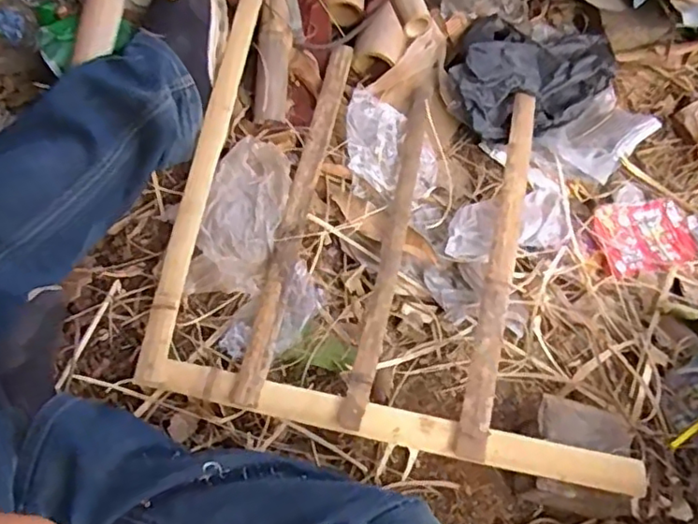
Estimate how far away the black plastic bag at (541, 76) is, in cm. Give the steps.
Endpoints: (447, 73), (614, 73)
Real size ≈ 24.3 cm
Size in pixels = 614 - 447 = 167 px
Focal length ≈ 610 px
Distance = focal length × real size / size in pixels = 610 × 24.3 / 167 = 88.8 cm
